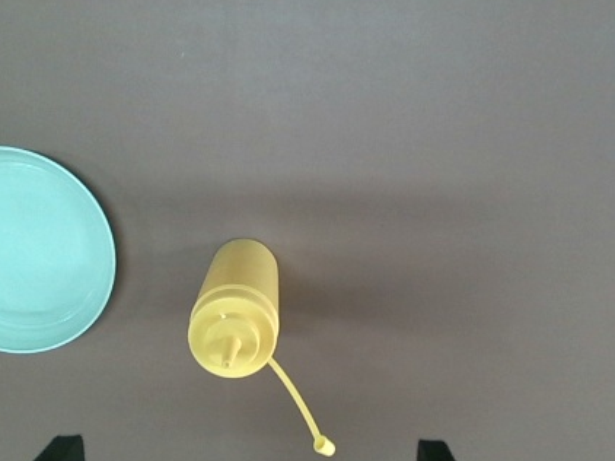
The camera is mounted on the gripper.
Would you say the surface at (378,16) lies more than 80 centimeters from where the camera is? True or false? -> False.
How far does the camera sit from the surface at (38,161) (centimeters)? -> About 50.1 centimeters.
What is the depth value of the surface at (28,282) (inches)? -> About 21.2 inches.
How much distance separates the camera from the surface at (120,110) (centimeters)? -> About 51.3 centimeters.
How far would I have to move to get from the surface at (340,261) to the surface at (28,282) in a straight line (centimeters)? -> About 30.4 centimeters.
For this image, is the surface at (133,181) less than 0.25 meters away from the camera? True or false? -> False.
